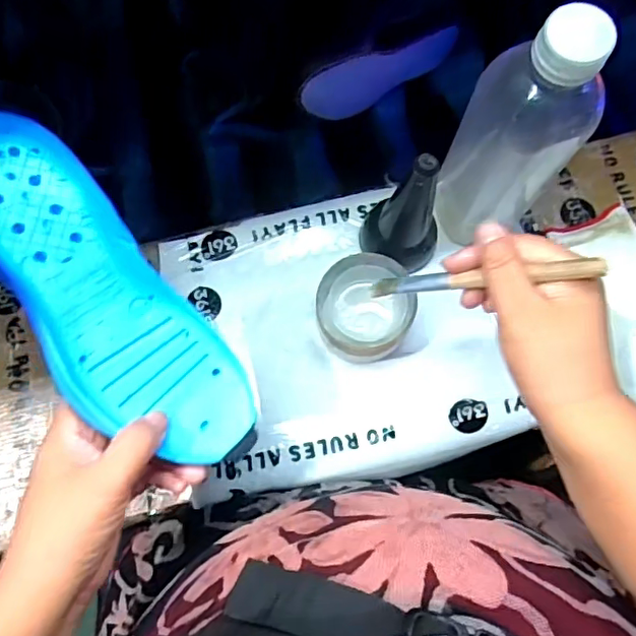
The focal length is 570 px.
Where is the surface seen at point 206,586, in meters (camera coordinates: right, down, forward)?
(-0.066, 0.159, 0.336)

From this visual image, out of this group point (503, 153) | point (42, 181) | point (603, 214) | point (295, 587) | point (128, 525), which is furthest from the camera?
point (603, 214)

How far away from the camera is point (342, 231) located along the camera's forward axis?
535 millimetres

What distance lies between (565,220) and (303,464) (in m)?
0.337

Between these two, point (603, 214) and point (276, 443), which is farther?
point (603, 214)

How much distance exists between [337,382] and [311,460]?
0.071m

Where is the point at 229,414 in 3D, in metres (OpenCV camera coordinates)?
(-0.057, 0.061, 0.363)

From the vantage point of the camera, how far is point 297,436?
488 millimetres

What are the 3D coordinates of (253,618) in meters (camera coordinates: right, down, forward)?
(-0.034, 0.156, 0.297)

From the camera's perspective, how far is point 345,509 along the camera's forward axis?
0.354 meters

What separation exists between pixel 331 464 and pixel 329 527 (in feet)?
0.466

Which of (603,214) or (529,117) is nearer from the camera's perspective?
(529,117)

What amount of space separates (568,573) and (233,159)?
489 mm

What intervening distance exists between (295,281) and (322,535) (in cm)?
25.6

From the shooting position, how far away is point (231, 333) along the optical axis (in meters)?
0.515

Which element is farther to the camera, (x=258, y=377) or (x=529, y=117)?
(x=258, y=377)

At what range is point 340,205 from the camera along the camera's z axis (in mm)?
543

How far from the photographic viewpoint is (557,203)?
21.54 inches

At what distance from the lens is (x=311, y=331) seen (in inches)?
20.24

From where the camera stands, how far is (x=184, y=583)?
0.353 meters

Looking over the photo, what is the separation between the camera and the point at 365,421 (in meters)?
0.489

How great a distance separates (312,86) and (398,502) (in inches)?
15.40

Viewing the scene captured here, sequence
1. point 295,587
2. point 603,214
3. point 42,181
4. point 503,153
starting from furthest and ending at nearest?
point 603,214 → point 503,153 → point 42,181 → point 295,587
